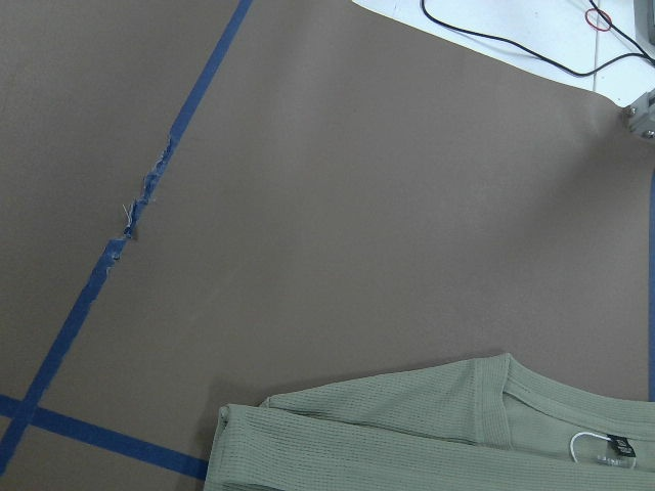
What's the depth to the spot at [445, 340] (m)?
about 0.333 meters
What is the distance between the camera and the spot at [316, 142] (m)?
about 0.373 meters
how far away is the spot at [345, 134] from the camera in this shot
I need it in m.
about 0.381 meters
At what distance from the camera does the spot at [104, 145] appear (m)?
about 0.338 meters
